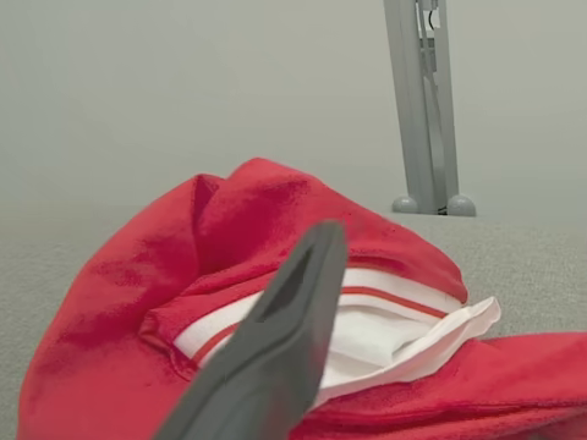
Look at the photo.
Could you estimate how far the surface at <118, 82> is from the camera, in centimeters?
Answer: Its depth is about 95 centimeters.
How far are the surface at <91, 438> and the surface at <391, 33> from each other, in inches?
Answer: It comes to 24 inches.
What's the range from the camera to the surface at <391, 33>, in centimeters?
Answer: Around 72 centimeters.
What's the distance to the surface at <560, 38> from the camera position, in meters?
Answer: Its depth is about 0.63 meters.
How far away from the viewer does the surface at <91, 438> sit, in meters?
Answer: Close to 0.22 meters.
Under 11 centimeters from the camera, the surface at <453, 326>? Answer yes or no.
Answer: no
